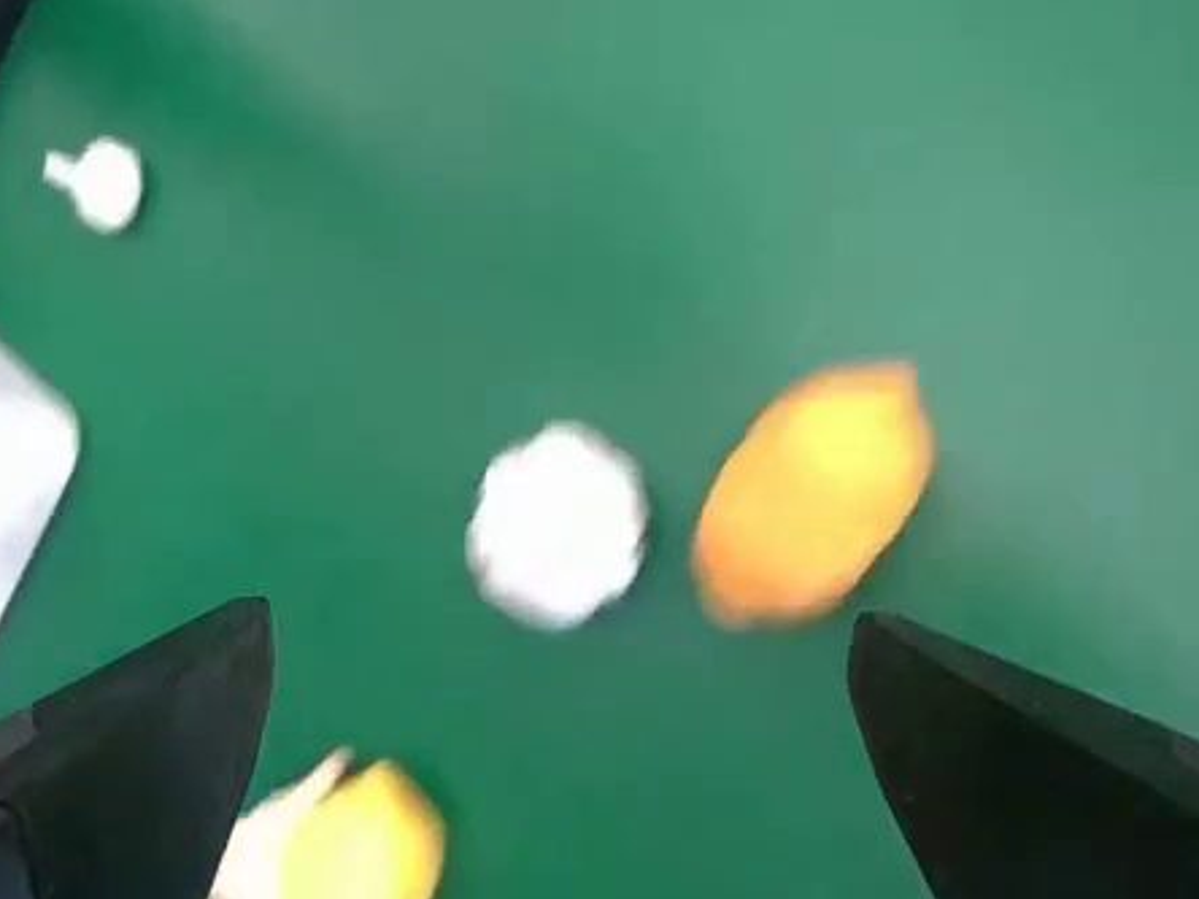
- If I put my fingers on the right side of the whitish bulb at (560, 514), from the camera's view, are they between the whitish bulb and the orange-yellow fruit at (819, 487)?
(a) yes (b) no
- a
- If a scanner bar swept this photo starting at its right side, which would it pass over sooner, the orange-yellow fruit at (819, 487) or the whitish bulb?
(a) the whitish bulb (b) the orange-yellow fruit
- b
